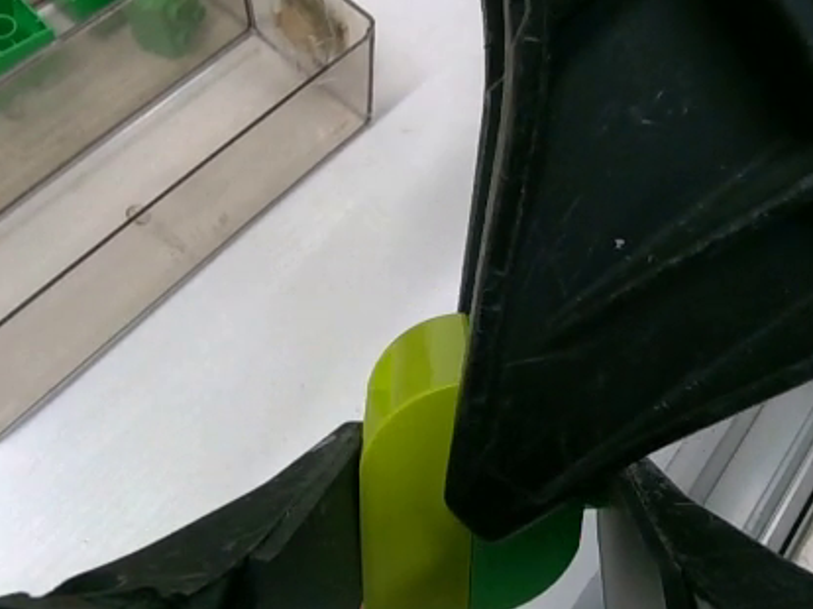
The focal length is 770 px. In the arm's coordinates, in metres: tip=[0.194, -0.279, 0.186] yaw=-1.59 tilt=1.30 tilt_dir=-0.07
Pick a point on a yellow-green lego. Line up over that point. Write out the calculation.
Yellow-green lego: at (409, 476)
Going straight down, the gripper lands at: (485, 450)
Offset right in the image ≈ -0.014 m
Offset up in the image ≈ -0.010 m
Image right, in the arm's axes = (cos(yaw), sin(yaw)) = (cos(-1.59), sin(-1.59)) = (-0.019, -1.000)
Image up, in the arm's axes = (-sin(yaw), cos(yaw)) = (1.000, -0.019)
Move = offset right × image right + offset up × image up = -0.014 × (-0.019, -1.000) + (-0.010) × (1.000, -0.019) = (-0.010, 0.014) m
Target = tip + move = (0.194, -0.279) + (-0.010, 0.014) = (0.184, -0.265) m
Distance to move = √((-0.010)² + 0.014²) = 0.017 m
Lined up already (within 0.02 m)? 0.017 < 0.02, so yes
